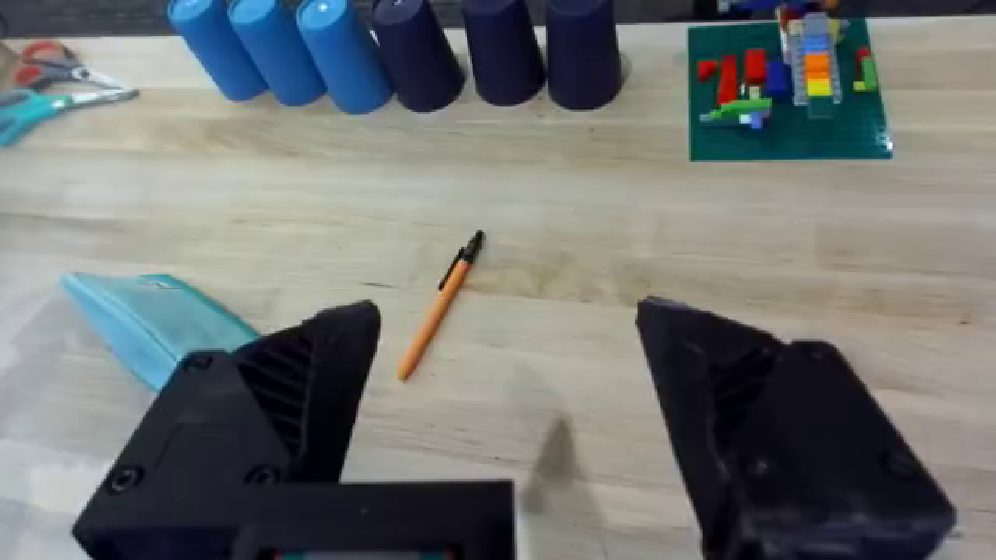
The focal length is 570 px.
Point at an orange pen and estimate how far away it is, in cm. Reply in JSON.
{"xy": [469, 251], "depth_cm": 49.8}
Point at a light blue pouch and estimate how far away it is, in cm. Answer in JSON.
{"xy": [157, 319], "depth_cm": 43.0}
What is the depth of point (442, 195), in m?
0.540
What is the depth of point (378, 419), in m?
0.457
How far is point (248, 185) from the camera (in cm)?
59.2
